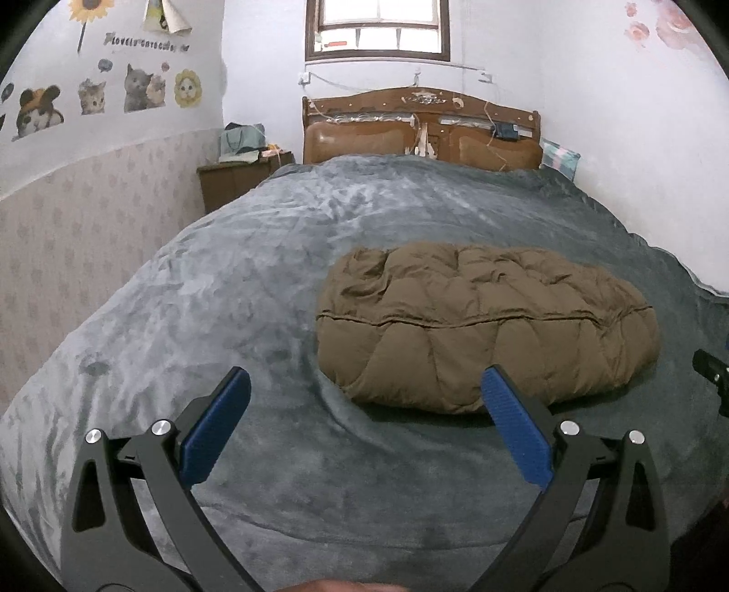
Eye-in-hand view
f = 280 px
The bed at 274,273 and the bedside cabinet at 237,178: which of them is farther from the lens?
the bedside cabinet
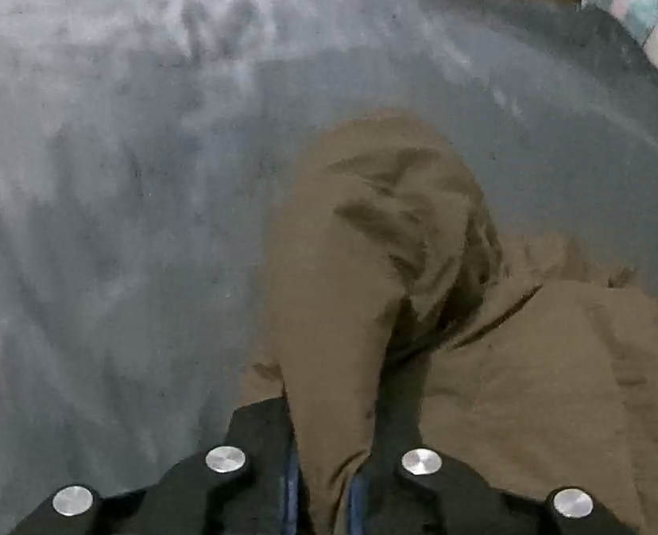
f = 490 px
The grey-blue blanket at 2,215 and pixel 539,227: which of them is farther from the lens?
pixel 539,227
